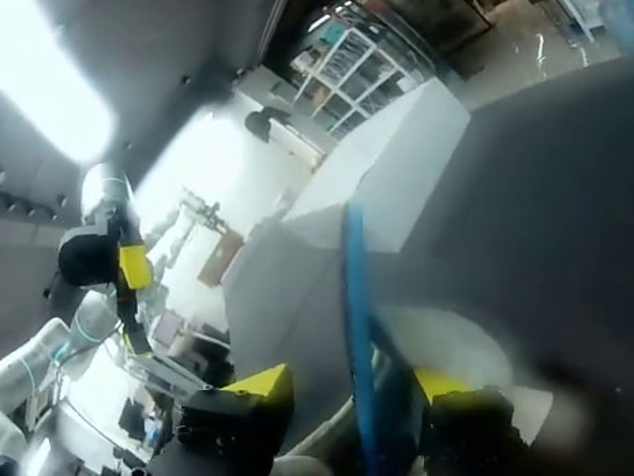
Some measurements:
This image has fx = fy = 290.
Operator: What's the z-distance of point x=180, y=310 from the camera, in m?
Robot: approx. 3.924 meters
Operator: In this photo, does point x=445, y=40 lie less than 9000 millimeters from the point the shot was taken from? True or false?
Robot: true
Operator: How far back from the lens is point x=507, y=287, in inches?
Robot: approx. 7.5 inches
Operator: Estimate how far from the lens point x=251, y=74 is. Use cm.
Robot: approx. 463.2 centimeters
